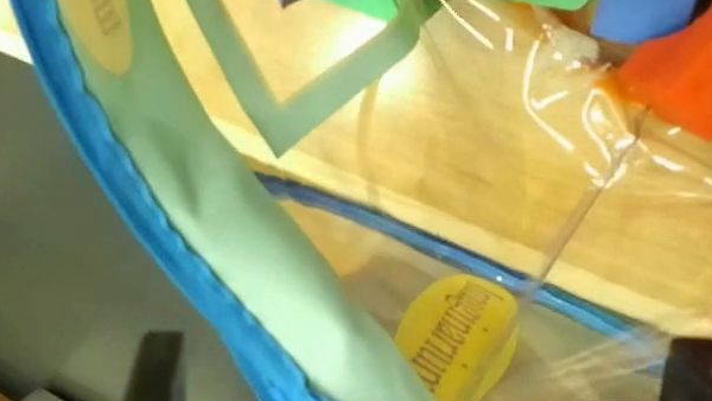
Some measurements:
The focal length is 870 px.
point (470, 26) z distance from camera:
18 in
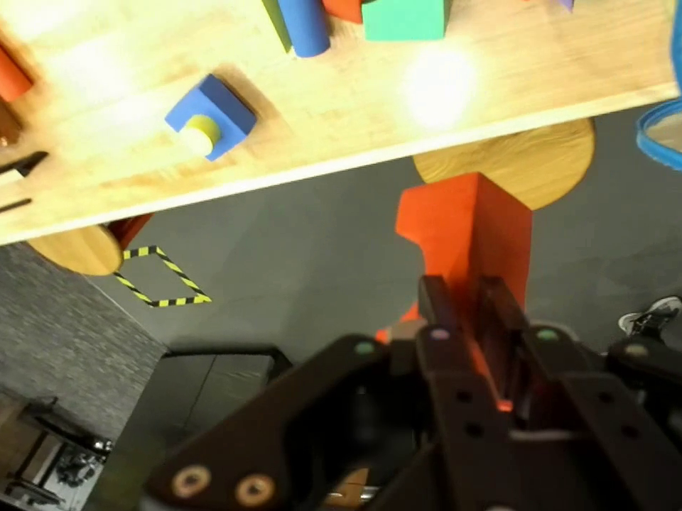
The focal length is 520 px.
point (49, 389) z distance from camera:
189 in
